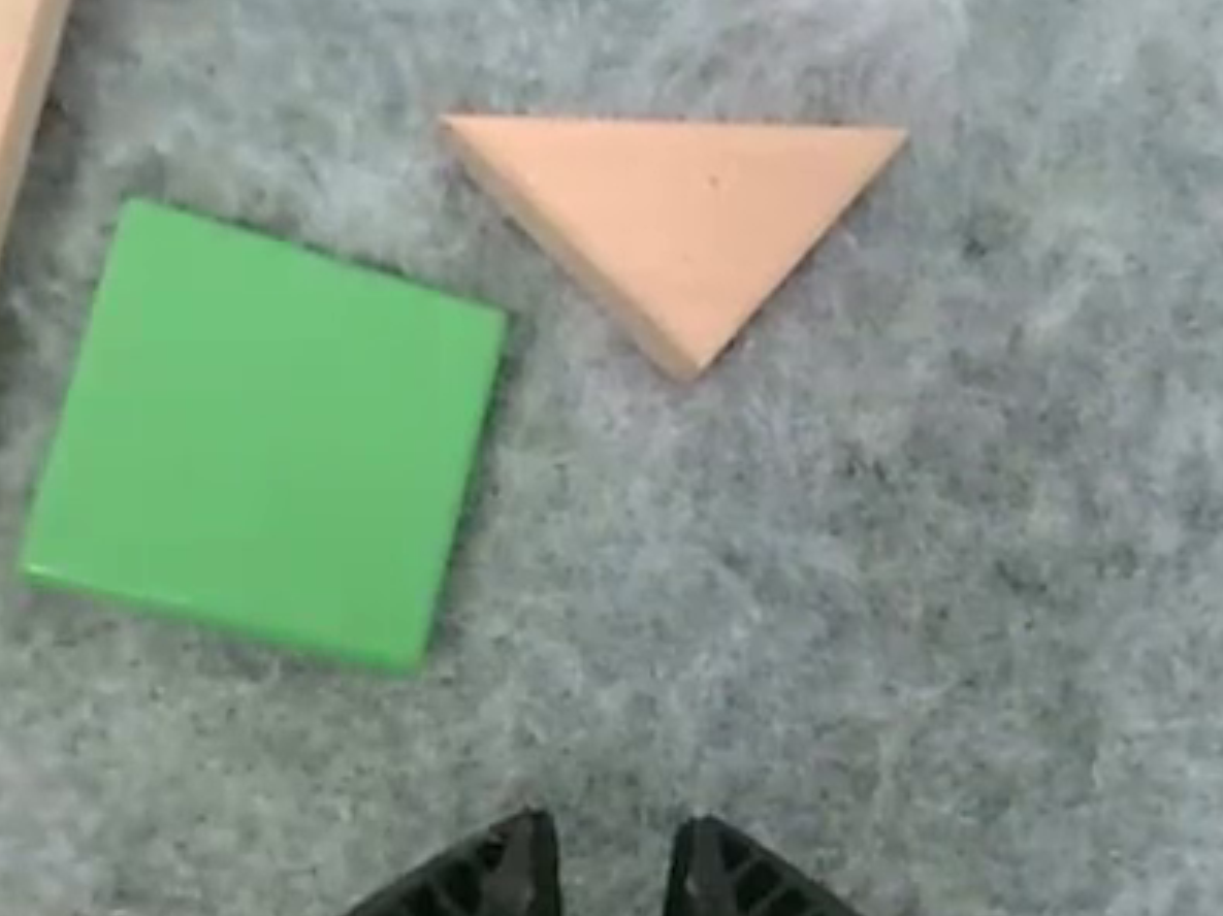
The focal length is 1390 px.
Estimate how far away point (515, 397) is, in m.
0.134
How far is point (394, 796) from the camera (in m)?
0.129
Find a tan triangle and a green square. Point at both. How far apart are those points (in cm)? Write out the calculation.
Tan triangle: at (682, 221), depth ~ 13.3 cm
Green square: at (277, 403), depth ~ 12.1 cm
Offset across the image ~ 4.0 cm
Depth offset = 13.3 - 12.1 = 1.2 cm
Distance = sqrt(offset across the image**2 + depth offset**2) = sqrt(4.0**2 + 1.2**2) = 4.2 cm
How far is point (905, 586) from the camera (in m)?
0.144
